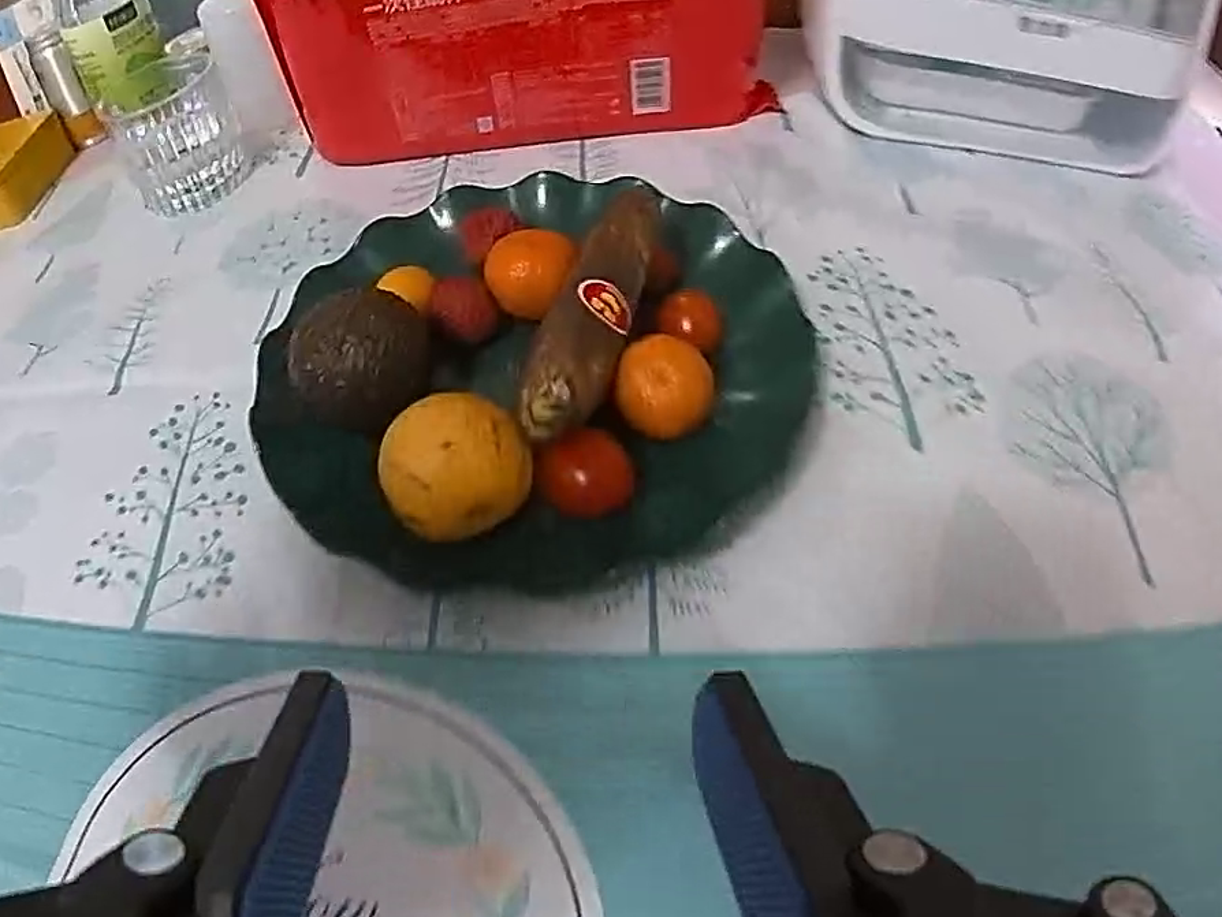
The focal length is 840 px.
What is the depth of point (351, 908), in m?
0.245
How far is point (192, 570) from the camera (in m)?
0.333
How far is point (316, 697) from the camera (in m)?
0.112
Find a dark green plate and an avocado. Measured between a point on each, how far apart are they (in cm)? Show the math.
Dark green plate: pixel (703, 478), depth ≈ 30.8 cm
Avocado: pixel (361, 350), depth ≈ 31.7 cm
Gap in the image plane ≈ 13.9 cm
Depth gap = 31.7 − 30.8 = 0.9 cm
Total distance = √(gap in the image plane² + depth gap²) = √(13.9² + 0.9²) = 13.9 cm
